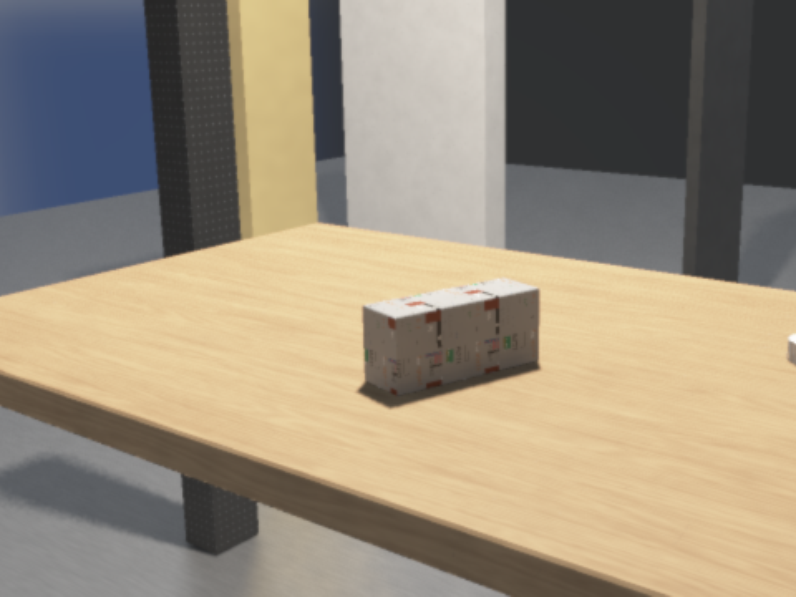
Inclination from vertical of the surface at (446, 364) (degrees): 0 deg
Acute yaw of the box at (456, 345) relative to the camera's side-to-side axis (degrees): 34 deg
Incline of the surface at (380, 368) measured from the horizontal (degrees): 90 deg
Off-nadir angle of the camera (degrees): 75 deg
